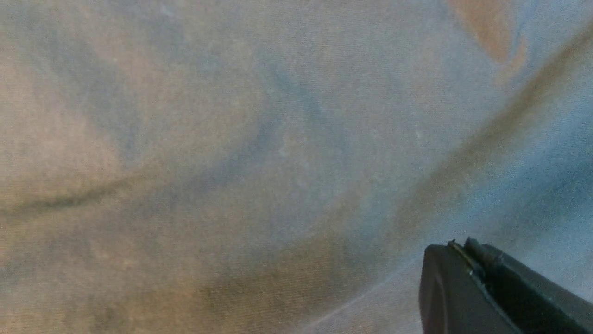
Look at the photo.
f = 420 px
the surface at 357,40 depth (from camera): 18 cm
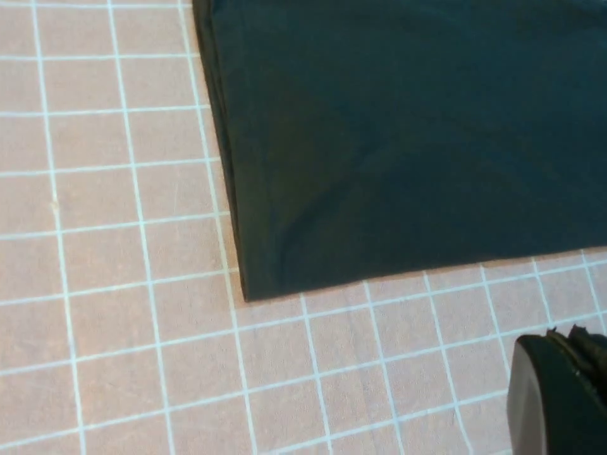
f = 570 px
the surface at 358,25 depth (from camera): 45 cm
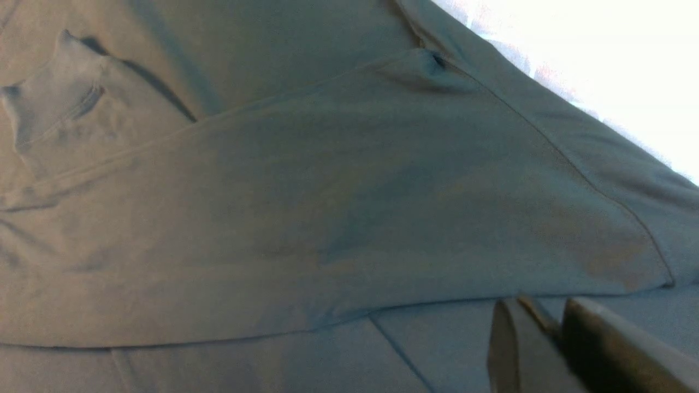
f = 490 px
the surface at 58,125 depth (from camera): 39 cm
